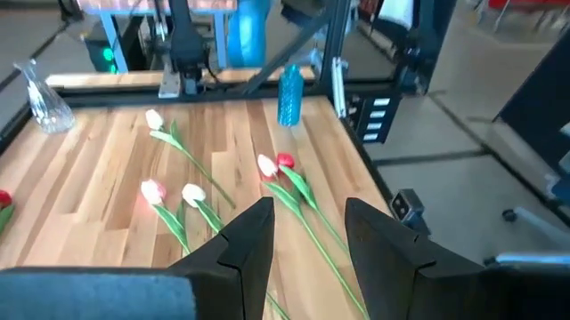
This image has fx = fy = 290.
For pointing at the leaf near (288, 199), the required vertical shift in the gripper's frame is down.
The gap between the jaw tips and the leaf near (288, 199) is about 0.403 m.
